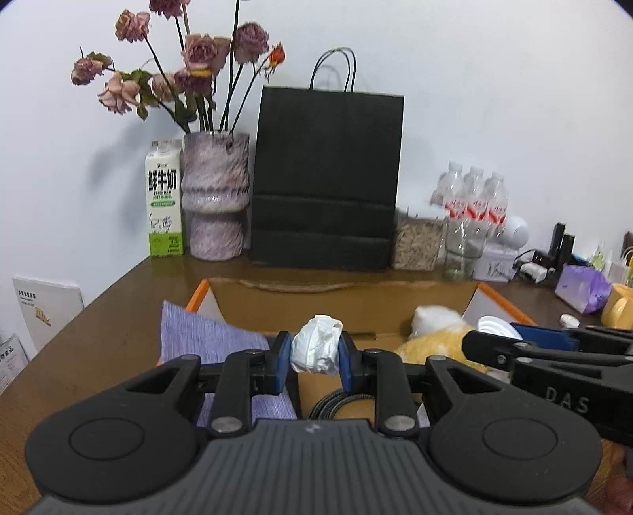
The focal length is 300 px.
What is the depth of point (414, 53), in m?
0.503
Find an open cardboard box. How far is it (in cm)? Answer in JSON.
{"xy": [340, 293], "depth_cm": 32.1}
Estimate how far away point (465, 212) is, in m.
0.578
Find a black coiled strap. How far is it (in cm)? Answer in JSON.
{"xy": [340, 400], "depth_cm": 23.6}
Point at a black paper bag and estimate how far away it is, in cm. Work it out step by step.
Position in the image: (326, 182)
Edge pixels: (254, 173), (397, 183)
Size in the image = √((397 − 254)² + (183 − 173)²) = 143 px
Physical size ≈ 25.4 cm
Depth = focal length × physical size / size in the image = 300 × 25.4 / 143 = 53.3 cm
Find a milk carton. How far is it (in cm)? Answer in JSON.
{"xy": [164, 202], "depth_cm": 51.9}
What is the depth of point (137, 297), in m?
0.388
